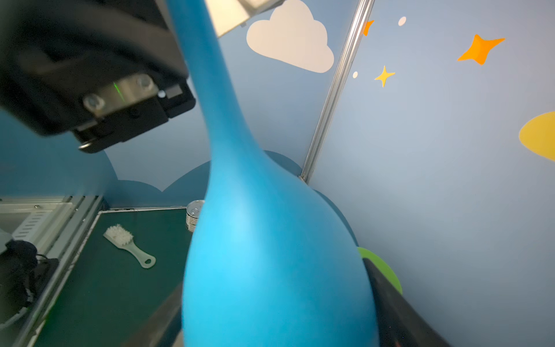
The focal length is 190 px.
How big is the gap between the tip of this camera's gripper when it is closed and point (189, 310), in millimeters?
42

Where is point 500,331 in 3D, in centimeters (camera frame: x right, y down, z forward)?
(38.1, 28.0, 33.7)

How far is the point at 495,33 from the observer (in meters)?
0.357

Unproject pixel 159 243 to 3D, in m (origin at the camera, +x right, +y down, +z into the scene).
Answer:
(-0.337, 0.222, 0.550)

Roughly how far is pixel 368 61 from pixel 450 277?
56.2 cm

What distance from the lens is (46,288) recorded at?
400 millimetres

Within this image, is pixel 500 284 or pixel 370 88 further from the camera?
pixel 370 88

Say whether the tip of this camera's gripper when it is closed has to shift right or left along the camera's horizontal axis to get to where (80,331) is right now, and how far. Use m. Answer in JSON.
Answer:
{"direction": "left", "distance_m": 0.370}

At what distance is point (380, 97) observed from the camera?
0.569 meters

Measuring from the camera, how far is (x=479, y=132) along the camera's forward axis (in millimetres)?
371

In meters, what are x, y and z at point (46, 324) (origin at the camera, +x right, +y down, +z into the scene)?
(-0.431, 0.288, 0.363)

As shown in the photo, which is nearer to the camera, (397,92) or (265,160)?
(265,160)

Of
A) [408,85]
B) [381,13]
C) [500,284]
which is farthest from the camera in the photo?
[381,13]

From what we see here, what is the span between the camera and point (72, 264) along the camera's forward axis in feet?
1.485

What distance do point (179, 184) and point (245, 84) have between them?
1.347 feet

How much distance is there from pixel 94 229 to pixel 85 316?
22.7 cm

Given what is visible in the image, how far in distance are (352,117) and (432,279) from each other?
0.456 meters

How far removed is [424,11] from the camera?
1.546ft

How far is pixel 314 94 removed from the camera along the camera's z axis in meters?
0.725

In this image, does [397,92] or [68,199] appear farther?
[68,199]

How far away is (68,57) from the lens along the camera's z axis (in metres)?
0.077

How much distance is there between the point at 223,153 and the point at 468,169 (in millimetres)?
505

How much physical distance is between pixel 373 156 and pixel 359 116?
137mm

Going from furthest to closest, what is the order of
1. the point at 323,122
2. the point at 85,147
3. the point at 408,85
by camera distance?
the point at 323,122, the point at 408,85, the point at 85,147

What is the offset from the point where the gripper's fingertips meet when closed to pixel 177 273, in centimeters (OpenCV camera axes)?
(-25.7, 22.1, 39.8)

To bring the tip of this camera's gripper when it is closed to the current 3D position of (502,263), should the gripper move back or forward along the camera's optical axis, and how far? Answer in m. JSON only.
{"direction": "forward", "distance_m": 0.243}

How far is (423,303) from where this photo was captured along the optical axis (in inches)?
17.43
